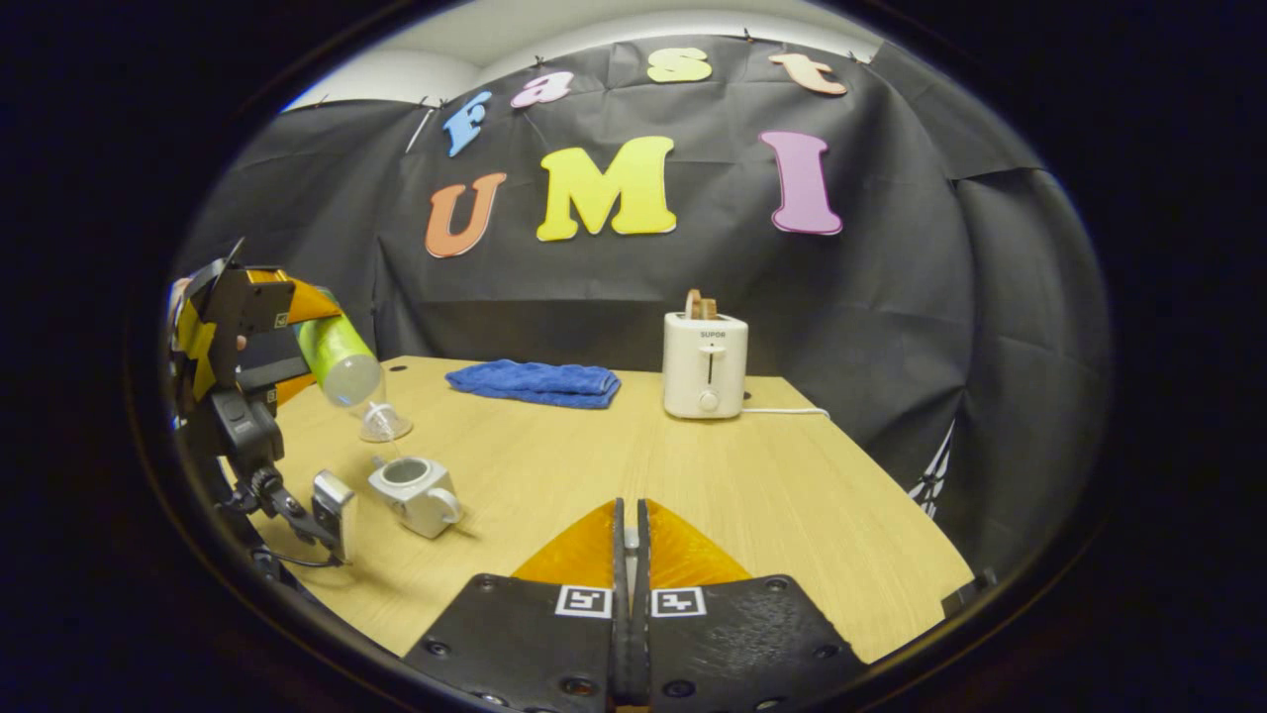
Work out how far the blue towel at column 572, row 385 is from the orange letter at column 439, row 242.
72.4 centimeters
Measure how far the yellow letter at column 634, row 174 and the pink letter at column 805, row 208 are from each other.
39.5 centimeters
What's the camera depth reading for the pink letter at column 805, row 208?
51.1 centimeters
